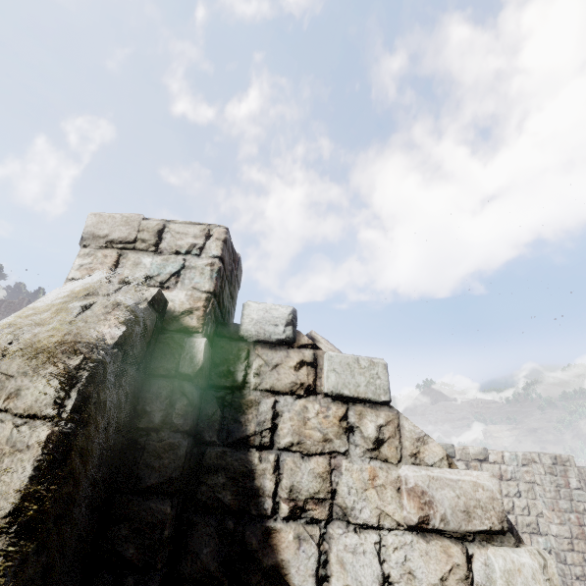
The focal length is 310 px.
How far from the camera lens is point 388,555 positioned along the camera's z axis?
6.83 ft

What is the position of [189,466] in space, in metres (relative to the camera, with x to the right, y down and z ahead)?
(-0.74, 1.26, 2.27)

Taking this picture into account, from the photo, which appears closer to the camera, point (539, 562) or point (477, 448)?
point (539, 562)

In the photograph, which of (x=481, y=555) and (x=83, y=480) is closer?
(x=83, y=480)

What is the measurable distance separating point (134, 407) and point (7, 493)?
88 cm

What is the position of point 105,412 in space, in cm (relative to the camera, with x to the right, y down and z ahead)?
(-99, 64, 167)

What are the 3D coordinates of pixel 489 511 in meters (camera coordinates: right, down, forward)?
(1.39, 1.55, 2.18)

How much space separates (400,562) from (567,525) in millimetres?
12107

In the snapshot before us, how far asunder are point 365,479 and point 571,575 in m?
12.3

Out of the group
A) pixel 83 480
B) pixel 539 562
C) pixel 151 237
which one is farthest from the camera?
pixel 151 237

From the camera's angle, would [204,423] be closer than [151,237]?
Yes

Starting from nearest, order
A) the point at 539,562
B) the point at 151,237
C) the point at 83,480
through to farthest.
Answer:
the point at 83,480, the point at 539,562, the point at 151,237

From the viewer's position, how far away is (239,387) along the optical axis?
2.54 meters

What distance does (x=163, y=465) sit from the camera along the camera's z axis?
2015 millimetres

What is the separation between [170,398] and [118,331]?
2.09ft

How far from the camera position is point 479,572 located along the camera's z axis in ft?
6.79

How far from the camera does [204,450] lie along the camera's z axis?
232cm

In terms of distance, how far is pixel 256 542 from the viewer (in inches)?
81.3

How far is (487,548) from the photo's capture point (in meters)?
2.13

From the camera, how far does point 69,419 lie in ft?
4.59

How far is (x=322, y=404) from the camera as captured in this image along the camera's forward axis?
8.21 feet

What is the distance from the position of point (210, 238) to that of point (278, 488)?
212 cm

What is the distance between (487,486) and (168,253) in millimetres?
3131
